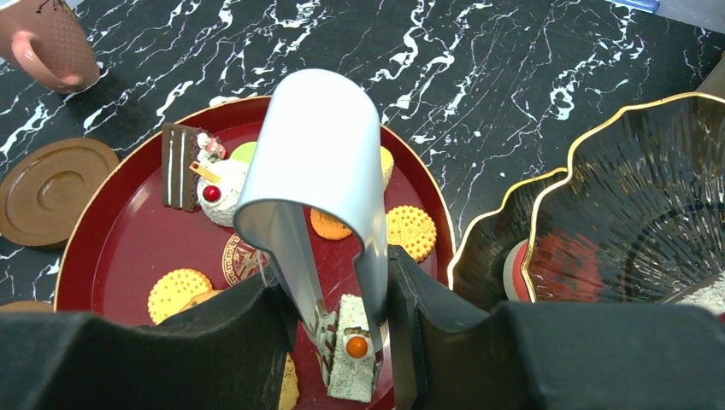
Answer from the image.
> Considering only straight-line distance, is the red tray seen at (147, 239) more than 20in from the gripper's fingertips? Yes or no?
No.
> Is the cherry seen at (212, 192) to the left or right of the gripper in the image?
Left.
